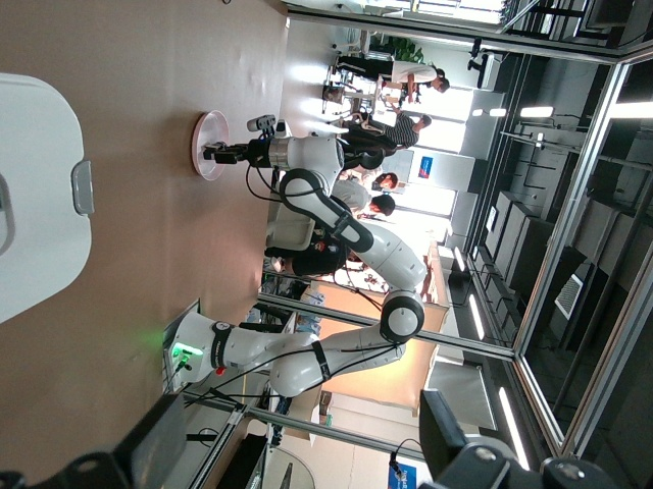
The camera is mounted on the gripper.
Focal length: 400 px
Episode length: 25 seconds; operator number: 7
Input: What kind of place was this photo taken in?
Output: An indoor lab or workshop
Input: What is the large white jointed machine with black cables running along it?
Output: A robot arm
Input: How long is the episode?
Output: 25 seconds
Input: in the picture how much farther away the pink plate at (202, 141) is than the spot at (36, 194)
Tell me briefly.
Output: Approximately 60.9 cm.
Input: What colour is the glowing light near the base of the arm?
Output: The glowing light is green.
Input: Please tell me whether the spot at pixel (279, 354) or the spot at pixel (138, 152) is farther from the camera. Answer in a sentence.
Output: The farther one is the spot at pixel (279, 354).
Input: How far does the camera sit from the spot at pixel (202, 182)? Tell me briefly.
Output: Roughly 107.8 cm.
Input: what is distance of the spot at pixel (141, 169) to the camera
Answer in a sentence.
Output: It's about 80.7 cm away.
